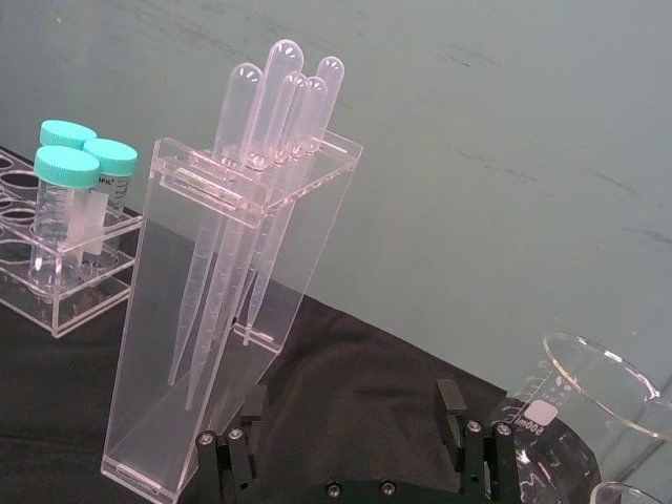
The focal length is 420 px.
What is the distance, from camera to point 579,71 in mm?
593

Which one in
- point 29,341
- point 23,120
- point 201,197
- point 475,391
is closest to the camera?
point 201,197

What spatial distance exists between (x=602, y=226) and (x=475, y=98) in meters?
0.28

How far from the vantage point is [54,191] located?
25.1 cm

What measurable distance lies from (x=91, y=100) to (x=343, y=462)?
881 millimetres

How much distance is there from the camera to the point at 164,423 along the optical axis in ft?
0.67

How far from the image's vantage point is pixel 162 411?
0.659 feet

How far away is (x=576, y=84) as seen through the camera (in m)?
0.60

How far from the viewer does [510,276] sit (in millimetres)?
723

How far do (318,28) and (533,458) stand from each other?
26.02 inches

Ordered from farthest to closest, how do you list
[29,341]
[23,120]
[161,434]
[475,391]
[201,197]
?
[23,120], [475,391], [29,341], [161,434], [201,197]

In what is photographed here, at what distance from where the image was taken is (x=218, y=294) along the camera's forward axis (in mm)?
167

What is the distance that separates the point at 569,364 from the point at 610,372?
2.7 centimetres

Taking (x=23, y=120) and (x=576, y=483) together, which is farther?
(x=23, y=120)

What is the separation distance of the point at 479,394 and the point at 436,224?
38.7cm

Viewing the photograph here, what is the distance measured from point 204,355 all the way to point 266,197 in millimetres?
82

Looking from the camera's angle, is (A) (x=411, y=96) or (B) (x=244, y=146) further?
(A) (x=411, y=96)

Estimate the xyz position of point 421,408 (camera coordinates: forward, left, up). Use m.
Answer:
(0.350, -0.074, -0.133)

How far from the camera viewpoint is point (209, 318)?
6.82 inches

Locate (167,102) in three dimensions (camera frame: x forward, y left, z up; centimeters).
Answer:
(79.8, 32.4, 29.3)

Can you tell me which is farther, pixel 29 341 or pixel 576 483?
pixel 576 483

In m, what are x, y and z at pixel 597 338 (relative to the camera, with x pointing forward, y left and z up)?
(0.710, -0.457, -0.148)

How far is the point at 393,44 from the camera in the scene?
648 mm
